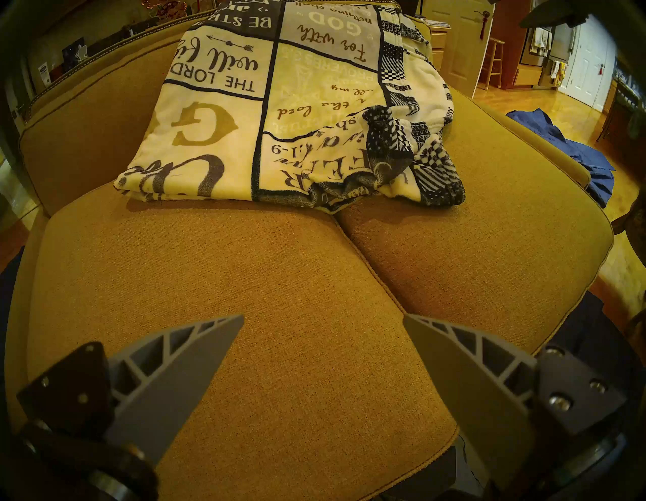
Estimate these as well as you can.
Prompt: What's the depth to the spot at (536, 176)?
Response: 434 mm.

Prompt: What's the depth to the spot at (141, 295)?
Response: 295 mm.

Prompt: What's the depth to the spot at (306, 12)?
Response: 534 mm.

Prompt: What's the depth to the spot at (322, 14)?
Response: 549 mm.

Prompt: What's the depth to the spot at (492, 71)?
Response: 2462 mm.

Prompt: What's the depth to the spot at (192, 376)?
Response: 76 mm.

